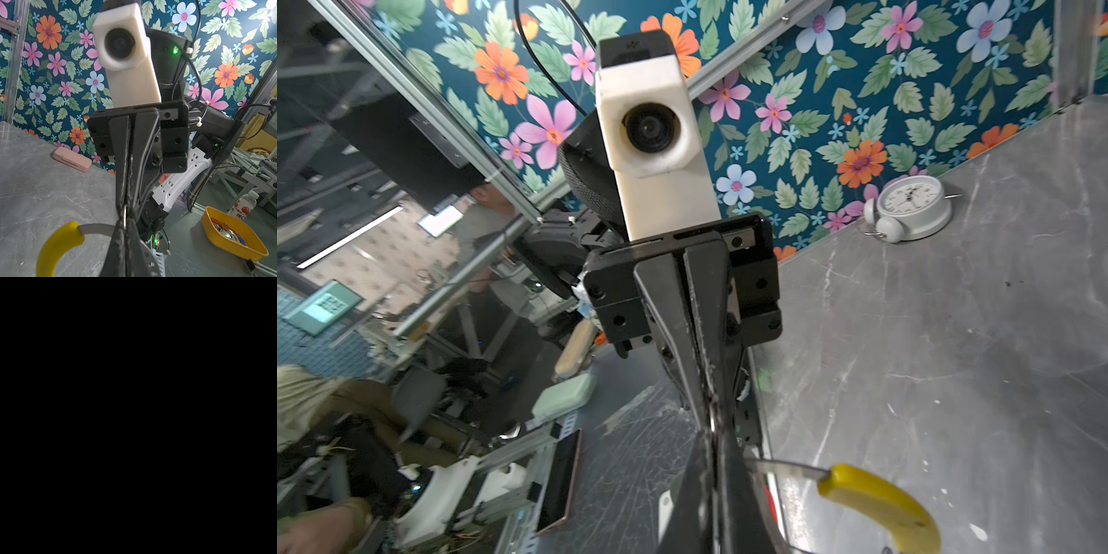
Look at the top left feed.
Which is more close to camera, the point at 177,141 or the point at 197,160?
The point at 177,141
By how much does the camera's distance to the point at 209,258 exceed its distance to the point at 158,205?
12.8 centimeters
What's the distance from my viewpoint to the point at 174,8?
59.3 centimeters
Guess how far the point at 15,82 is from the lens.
70.3 centimeters
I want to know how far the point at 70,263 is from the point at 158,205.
26.1 centimeters
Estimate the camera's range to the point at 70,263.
36.7 centimeters
